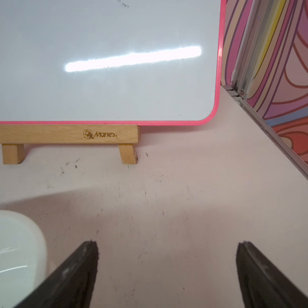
**Question:** The little wooden easel at <50, 134>, left or right of the fingertips, and how much?
**Answer:** left 137 mm

**Question:** Forward distance along the gripper's axis, fingertips to the little wooden easel at <50, 134>?
**Answer:** 118 mm

**Question:** How far should the fingers shift up or down, in the wrist frame, to be in line with the little wooden easel at <50, 134>?
**Answer:** up 19 mm

